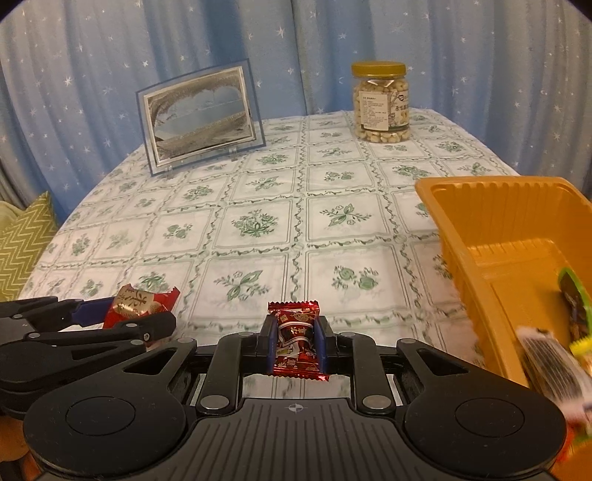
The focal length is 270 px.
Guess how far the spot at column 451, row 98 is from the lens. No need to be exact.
62 centimeters

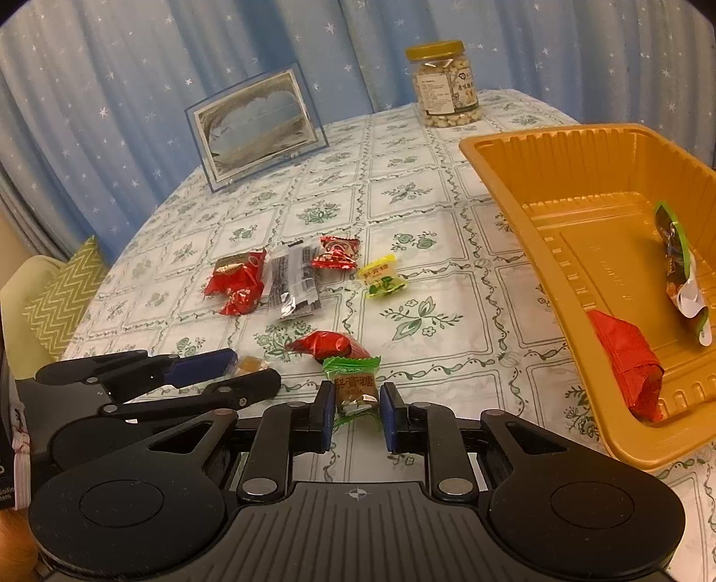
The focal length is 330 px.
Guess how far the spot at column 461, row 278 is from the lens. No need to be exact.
23 centimeters

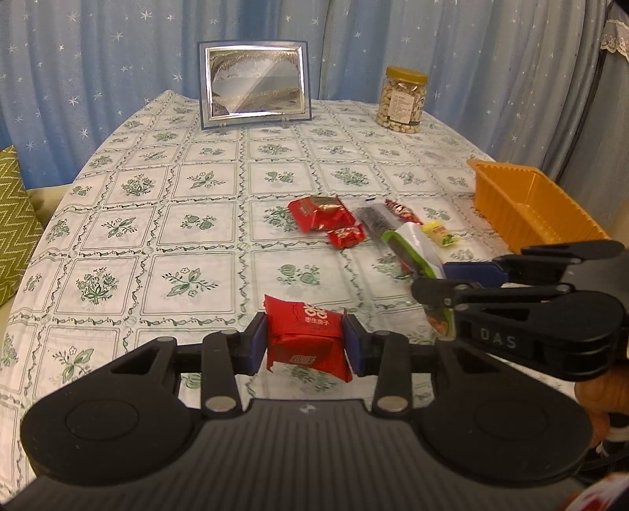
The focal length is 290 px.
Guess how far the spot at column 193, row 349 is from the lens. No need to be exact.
9 centimeters

